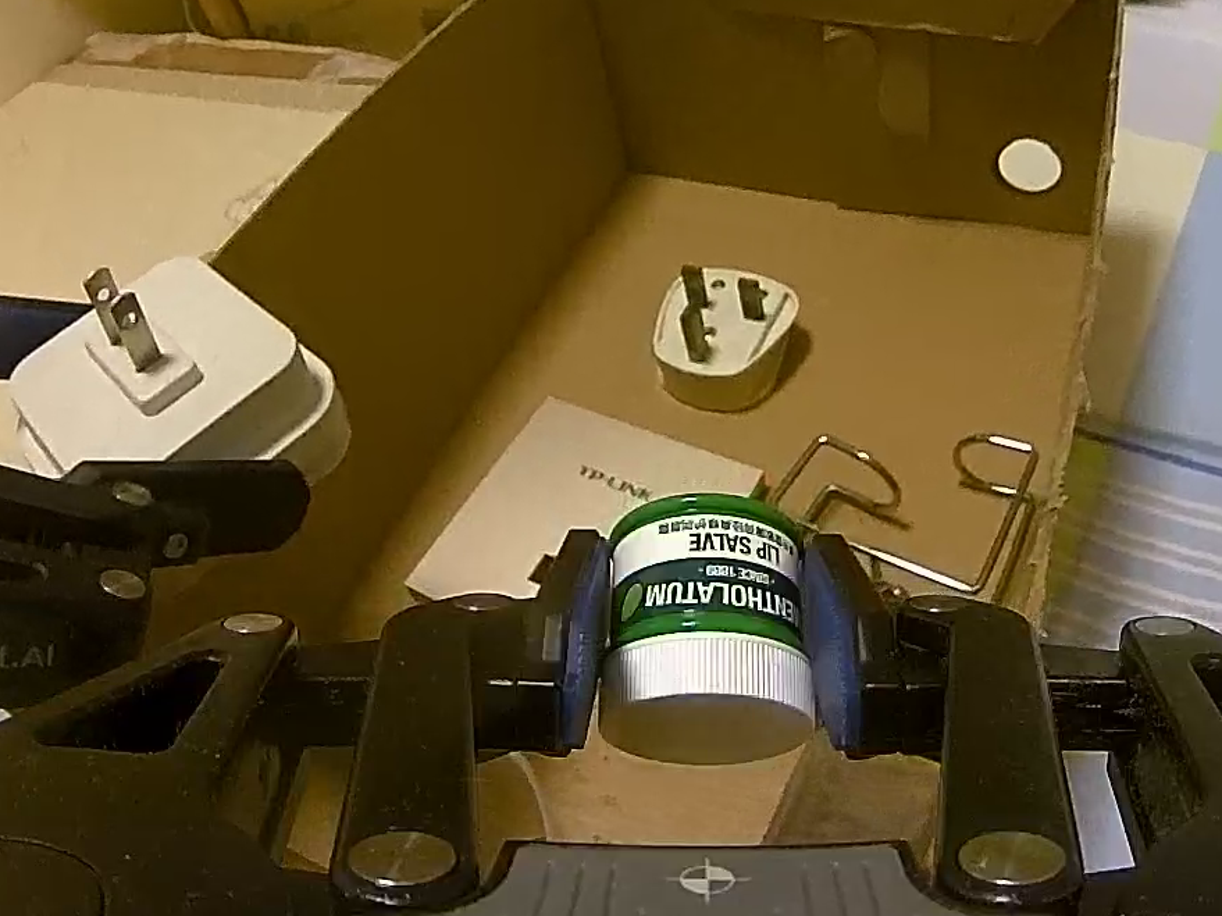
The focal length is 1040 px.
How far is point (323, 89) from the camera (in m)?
1.136
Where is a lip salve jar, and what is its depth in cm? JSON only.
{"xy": [704, 622], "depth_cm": 12.0}
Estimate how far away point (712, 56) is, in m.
0.399
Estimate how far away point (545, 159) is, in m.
0.397
